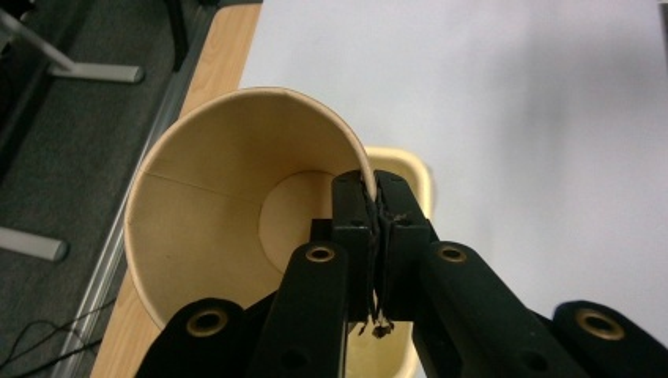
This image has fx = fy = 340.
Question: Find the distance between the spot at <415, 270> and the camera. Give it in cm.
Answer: 8.0 cm.

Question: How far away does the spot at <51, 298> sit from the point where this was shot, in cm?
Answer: 121.4 cm.

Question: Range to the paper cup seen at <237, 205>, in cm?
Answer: 16.8 cm.

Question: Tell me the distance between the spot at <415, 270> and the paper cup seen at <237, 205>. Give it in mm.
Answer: 111 mm.

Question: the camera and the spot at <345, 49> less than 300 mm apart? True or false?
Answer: False.

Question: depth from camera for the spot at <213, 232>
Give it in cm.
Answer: 14.9 cm.

